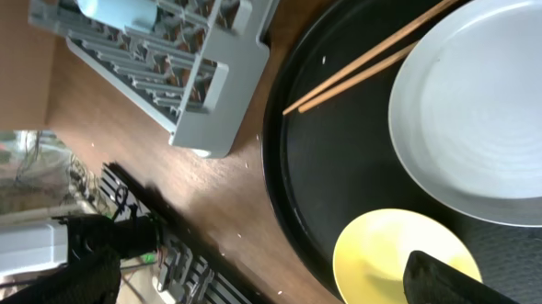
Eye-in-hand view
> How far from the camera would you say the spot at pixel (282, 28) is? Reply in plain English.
From where the picture was taken, the spot at pixel (282, 28) is about 0.375 m away.
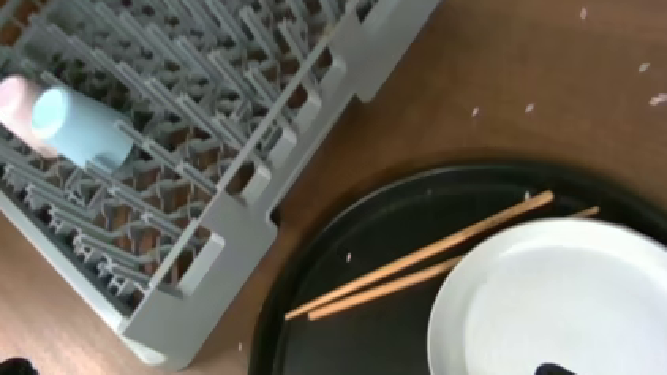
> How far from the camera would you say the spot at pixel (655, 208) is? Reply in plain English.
From where the picture was taken, the spot at pixel (655, 208) is about 0.382 m away.
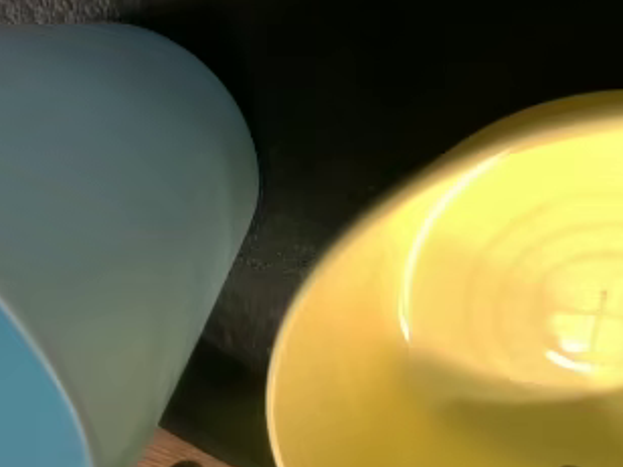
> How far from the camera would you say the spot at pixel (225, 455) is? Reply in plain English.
From where the picture was taken, the spot at pixel (225, 455) is about 0.198 m away.
